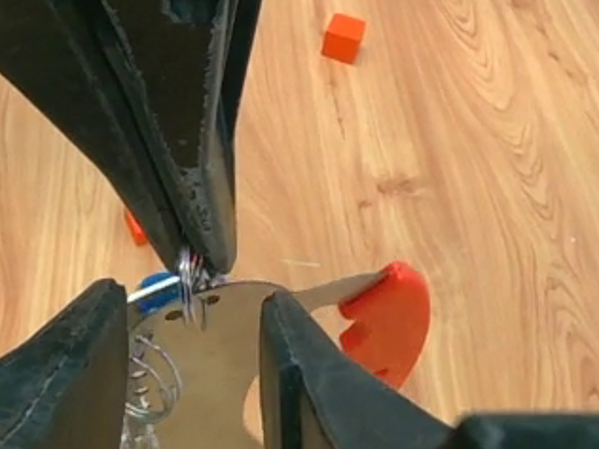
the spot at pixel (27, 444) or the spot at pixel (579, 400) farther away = The spot at pixel (579, 400).
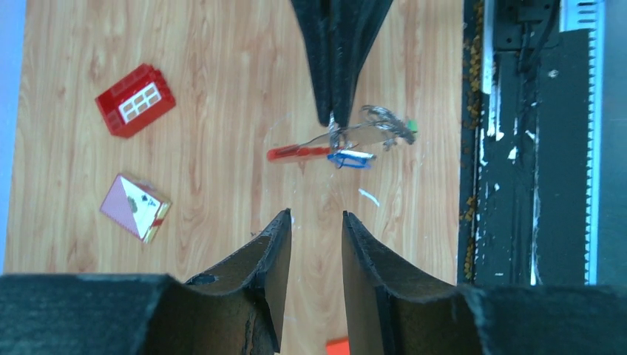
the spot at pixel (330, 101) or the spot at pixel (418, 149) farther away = The spot at pixel (418, 149).
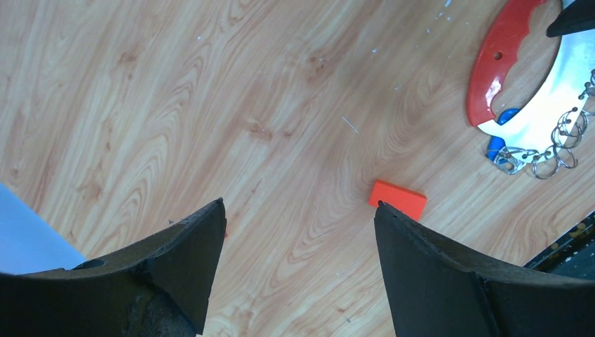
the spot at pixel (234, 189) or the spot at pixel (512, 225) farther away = The spot at pixel (234, 189).
